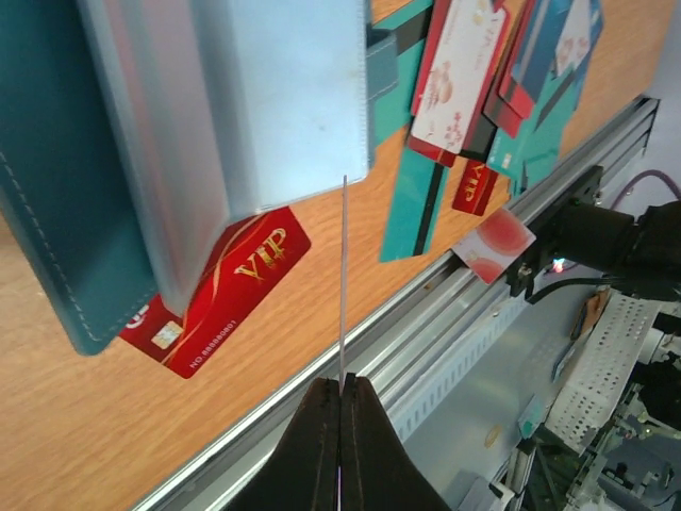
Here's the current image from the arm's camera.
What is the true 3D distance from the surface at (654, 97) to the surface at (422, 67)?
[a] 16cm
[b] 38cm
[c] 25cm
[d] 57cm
d
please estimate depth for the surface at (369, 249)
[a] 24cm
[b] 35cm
a
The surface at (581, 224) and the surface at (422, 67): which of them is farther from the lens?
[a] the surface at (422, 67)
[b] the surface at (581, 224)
b
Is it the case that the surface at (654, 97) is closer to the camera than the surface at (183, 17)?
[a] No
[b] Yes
a
